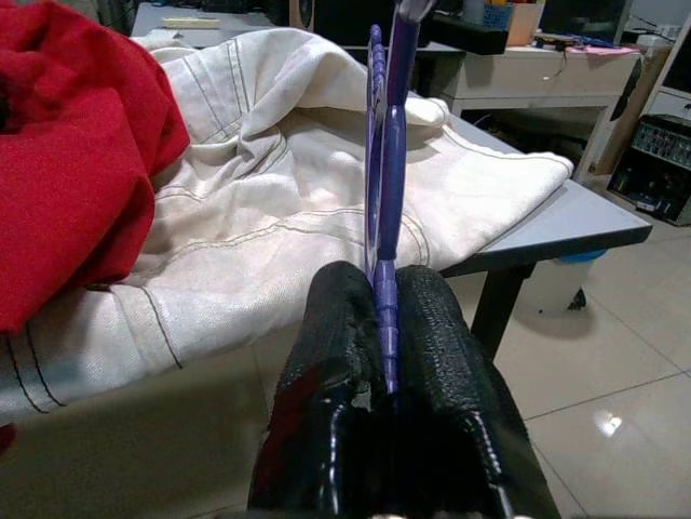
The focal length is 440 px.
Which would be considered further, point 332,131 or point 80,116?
point 332,131

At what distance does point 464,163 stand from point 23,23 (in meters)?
0.315

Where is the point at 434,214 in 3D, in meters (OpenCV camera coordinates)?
(0.059, -0.023, 0.265)

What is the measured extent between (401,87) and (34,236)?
138 mm

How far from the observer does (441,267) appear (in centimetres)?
24.9

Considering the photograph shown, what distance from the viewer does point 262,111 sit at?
0.303 metres

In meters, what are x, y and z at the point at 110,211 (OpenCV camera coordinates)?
(-0.092, -0.016, 0.178)

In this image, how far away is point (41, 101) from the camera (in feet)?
0.703

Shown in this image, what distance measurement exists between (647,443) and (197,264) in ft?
3.921

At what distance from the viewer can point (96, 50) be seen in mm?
239

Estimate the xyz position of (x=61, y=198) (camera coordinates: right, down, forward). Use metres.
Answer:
(-0.103, -0.020, 0.164)

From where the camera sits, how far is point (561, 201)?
342 mm

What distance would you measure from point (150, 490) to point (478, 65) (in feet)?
3.770

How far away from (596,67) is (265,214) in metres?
1.241

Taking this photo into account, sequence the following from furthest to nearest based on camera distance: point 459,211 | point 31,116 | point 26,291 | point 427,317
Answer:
point 459,211, point 31,116, point 26,291, point 427,317

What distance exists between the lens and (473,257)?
273mm

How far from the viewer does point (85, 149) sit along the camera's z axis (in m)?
0.189

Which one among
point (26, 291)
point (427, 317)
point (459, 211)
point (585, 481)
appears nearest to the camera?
point (427, 317)

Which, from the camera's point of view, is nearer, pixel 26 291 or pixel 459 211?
pixel 26 291

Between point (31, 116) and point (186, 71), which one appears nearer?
point (31, 116)

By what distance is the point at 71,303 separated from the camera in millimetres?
166

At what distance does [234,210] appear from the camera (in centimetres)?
26.9

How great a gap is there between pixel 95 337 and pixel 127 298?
1.8cm
